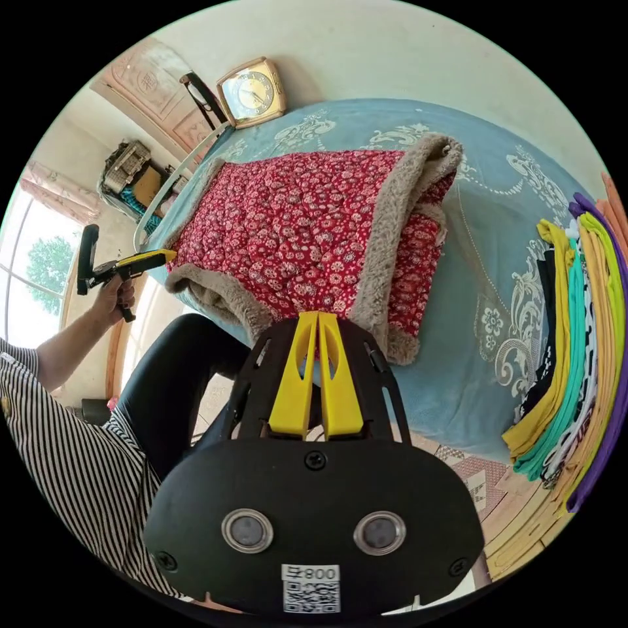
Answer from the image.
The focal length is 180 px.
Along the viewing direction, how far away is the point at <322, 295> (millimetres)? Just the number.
205
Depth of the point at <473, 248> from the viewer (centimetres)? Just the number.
19.3
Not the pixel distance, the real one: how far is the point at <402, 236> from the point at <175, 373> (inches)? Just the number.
16.0
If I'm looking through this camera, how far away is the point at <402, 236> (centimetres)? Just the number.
18.6
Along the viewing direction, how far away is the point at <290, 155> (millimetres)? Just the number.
249
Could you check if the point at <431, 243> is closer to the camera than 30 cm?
Yes.
